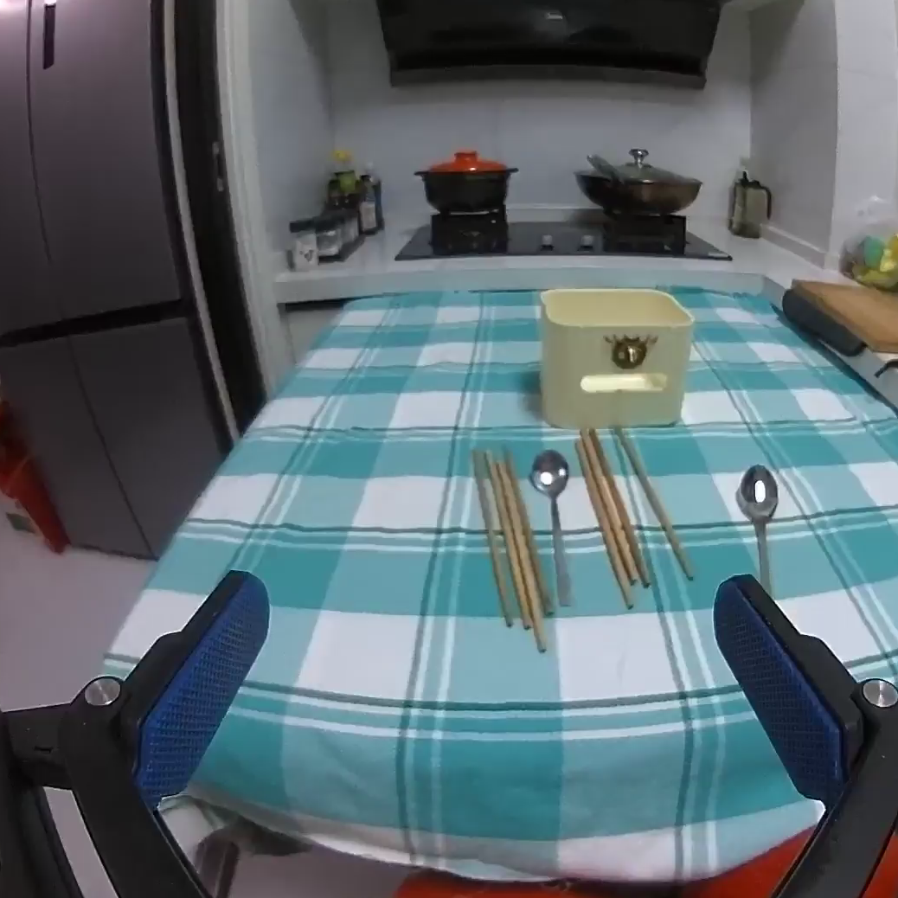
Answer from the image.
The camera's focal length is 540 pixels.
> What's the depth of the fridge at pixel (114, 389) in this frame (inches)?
43 in.
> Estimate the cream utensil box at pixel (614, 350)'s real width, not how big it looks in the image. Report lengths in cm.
16 cm.
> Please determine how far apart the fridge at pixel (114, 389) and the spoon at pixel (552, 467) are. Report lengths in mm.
1154 mm.
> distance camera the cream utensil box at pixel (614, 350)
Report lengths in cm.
54 cm.
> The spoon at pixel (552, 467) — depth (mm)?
496 mm.
